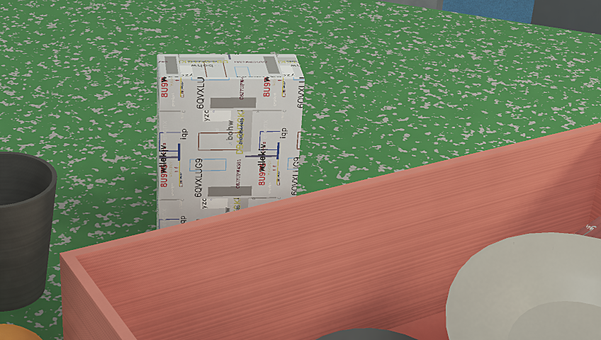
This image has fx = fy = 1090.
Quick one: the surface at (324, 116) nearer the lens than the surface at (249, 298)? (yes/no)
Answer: No.
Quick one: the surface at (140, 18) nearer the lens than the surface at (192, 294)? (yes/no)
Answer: No.
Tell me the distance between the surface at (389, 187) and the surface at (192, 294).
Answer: Roughly 0.139 m.
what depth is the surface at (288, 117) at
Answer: Roughly 0.669 m.
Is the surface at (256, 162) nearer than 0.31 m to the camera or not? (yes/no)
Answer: No.
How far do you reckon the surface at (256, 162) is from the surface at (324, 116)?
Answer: Roughly 0.348 m.
